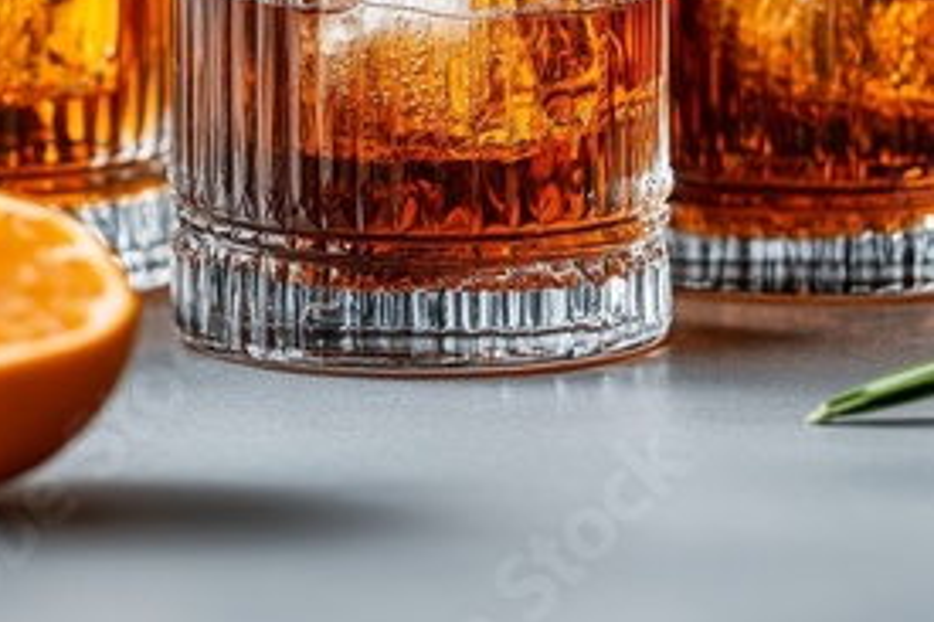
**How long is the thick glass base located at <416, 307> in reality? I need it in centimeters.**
Approximately 8.2cm

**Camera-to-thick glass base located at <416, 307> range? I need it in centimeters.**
Approximately 85.5cm

